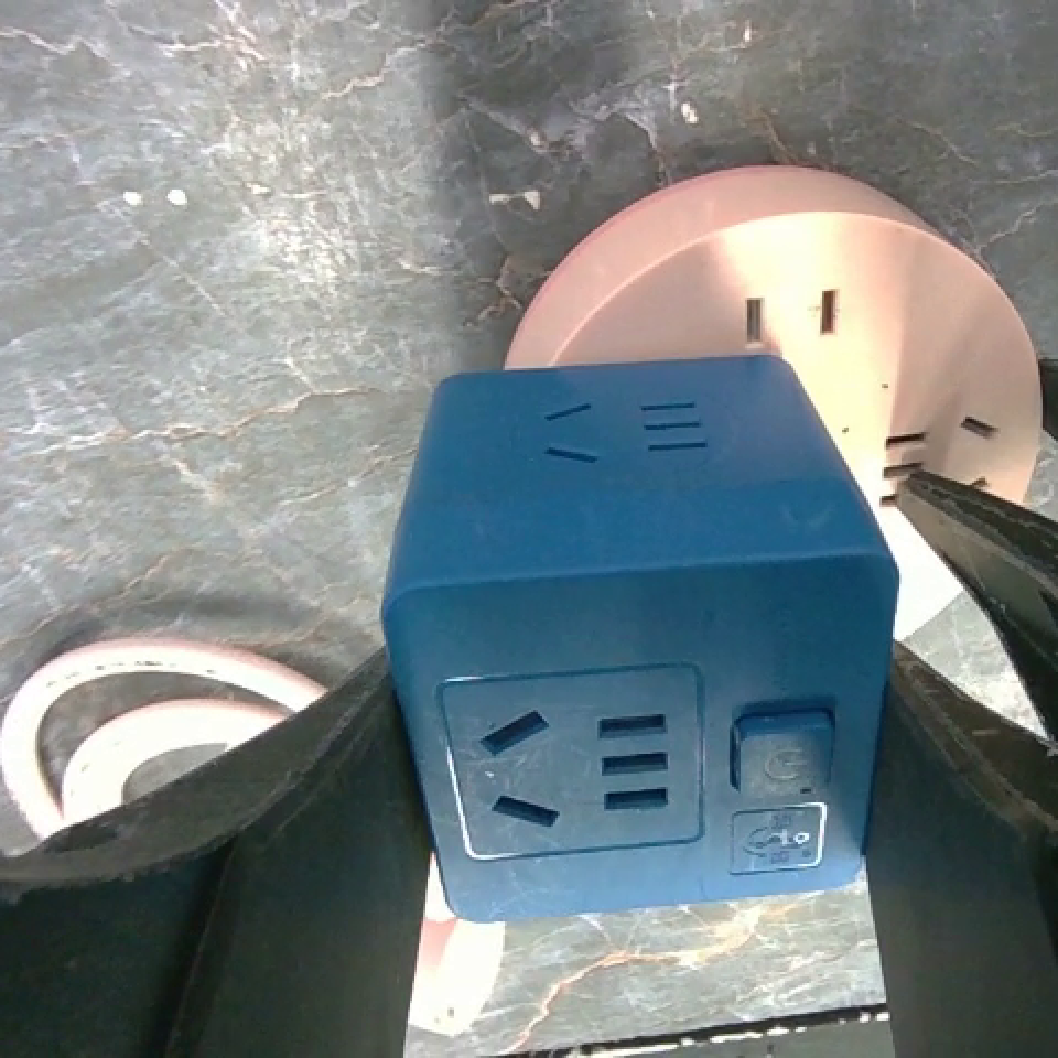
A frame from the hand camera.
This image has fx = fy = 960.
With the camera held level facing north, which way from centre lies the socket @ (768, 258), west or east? East
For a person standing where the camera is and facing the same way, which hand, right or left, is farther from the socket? Left
